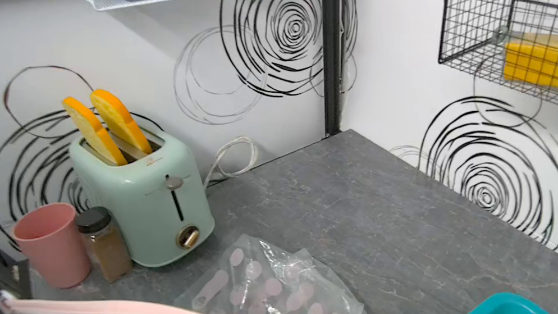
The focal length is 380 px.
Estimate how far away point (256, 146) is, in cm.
88.1
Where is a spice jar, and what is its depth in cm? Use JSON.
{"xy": [100, 232], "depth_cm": 53.9}
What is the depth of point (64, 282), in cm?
56.5
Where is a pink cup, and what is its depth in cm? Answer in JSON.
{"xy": [44, 232], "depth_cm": 55.7}
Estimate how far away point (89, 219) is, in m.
0.540
